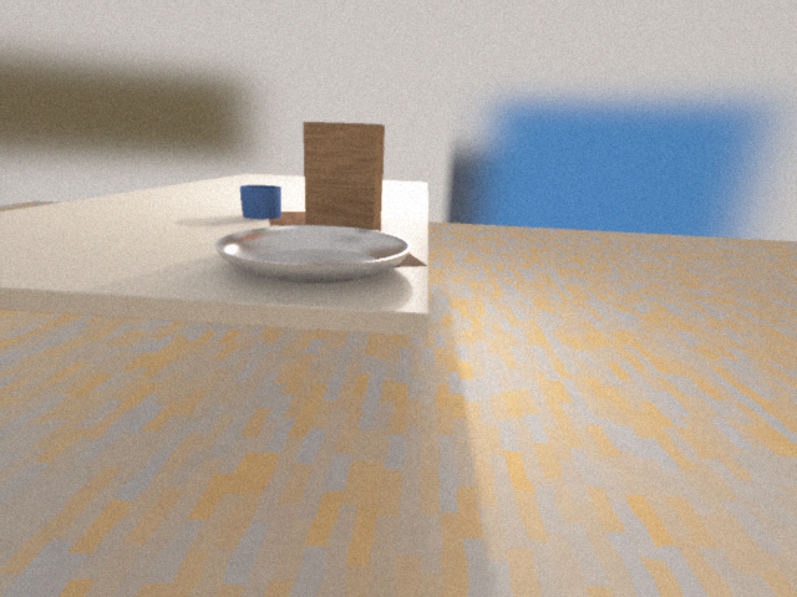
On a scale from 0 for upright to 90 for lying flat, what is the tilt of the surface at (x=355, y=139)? 0°.
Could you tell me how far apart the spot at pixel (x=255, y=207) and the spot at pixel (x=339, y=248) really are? 36.4 centimetres.
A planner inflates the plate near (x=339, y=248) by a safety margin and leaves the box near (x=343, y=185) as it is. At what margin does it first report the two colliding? 9.9 centimetres.
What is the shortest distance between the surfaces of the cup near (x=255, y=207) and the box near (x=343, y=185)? 13.8 centimetres.
